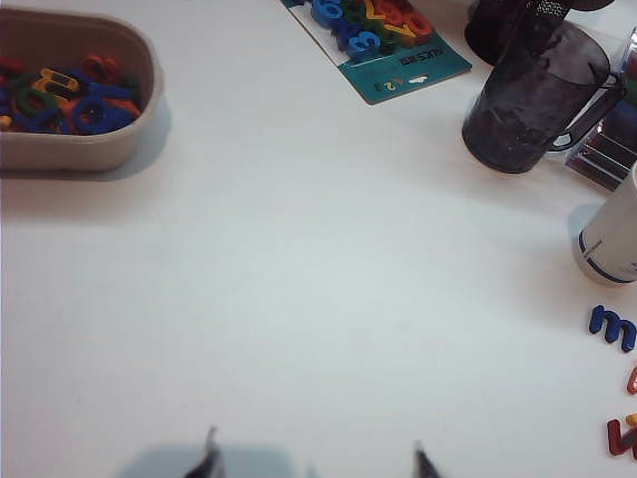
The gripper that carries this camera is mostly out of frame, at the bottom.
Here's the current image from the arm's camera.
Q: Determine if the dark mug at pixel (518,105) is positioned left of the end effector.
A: no
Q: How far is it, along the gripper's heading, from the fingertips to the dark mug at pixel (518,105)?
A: 12.9 inches
